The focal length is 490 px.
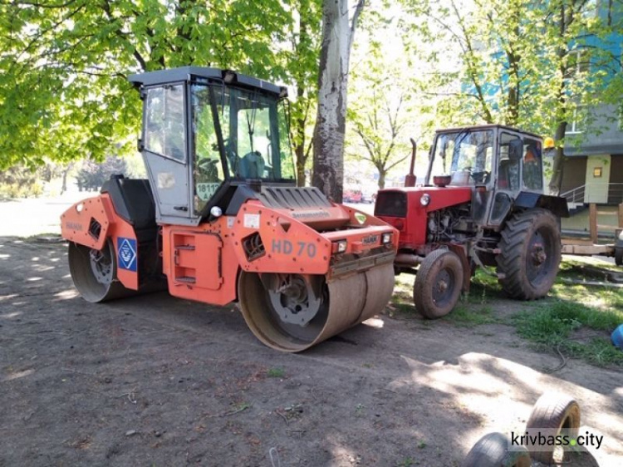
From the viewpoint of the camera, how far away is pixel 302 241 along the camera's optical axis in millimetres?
4484

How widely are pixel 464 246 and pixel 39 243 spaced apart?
10636mm

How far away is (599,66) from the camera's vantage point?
13.7 metres

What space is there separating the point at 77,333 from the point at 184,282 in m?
1.28

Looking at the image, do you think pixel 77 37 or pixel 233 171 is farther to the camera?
pixel 77 37

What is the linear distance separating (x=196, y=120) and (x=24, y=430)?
3330 mm

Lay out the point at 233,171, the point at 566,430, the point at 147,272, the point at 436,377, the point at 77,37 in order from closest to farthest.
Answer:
the point at 566,430
the point at 436,377
the point at 233,171
the point at 147,272
the point at 77,37

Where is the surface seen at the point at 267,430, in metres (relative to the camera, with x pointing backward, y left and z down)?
(-3.34, 0.30, 1.35)

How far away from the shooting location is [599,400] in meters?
3.93

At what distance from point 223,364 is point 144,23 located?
593 cm

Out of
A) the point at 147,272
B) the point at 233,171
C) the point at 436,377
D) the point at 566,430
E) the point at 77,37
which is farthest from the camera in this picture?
the point at 77,37

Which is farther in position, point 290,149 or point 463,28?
point 463,28

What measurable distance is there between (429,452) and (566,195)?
2203 centimetres

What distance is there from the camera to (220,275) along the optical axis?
207 inches

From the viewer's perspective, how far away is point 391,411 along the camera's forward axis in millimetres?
3617

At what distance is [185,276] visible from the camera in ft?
18.5

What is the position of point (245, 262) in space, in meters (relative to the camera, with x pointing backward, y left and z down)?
(-4.90, 0.67, 0.29)

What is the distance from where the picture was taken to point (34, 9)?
30.8 ft

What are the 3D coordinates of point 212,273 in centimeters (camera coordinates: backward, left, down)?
(-531, 108, 44)

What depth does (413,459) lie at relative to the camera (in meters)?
3.00

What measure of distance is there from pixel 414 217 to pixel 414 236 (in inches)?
11.0

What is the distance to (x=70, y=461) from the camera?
294 centimetres
